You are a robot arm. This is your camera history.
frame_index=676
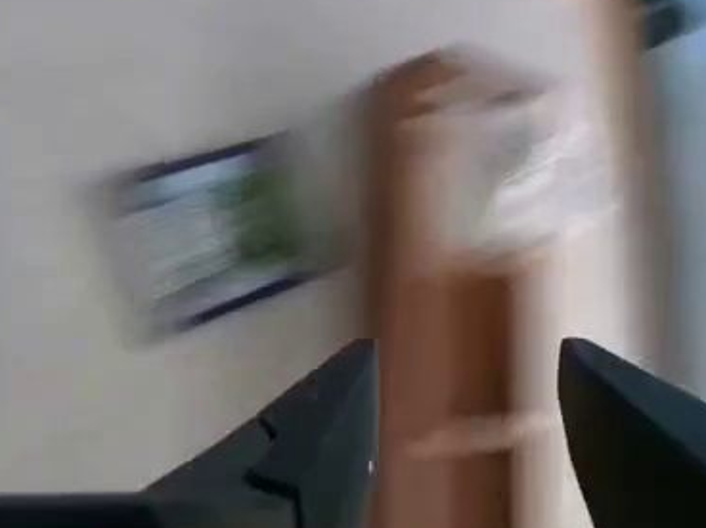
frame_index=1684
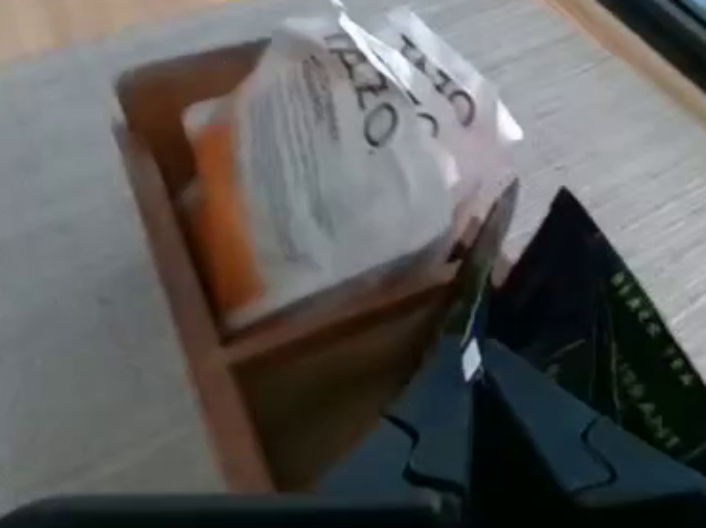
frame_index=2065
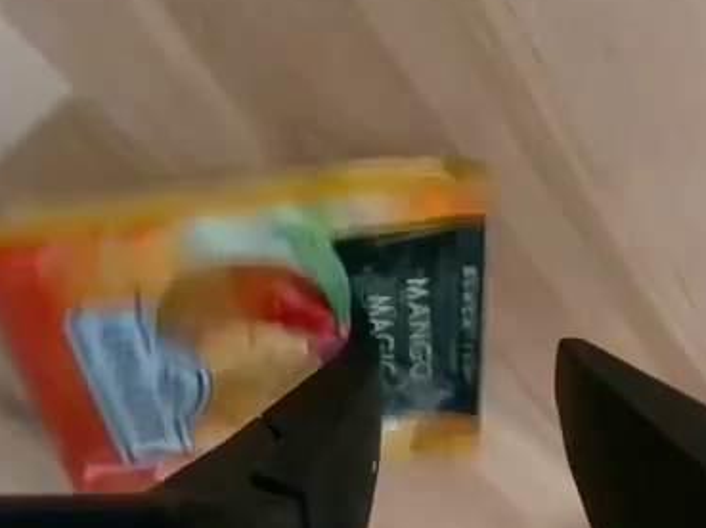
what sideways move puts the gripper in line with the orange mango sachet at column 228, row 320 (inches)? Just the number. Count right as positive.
-1.7
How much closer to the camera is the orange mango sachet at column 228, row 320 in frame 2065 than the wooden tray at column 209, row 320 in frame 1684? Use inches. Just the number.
1.5
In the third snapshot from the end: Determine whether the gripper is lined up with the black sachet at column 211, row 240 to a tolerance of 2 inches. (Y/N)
N
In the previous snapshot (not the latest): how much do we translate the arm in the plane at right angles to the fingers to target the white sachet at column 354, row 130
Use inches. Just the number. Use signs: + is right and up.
(-1.0, 1.3)
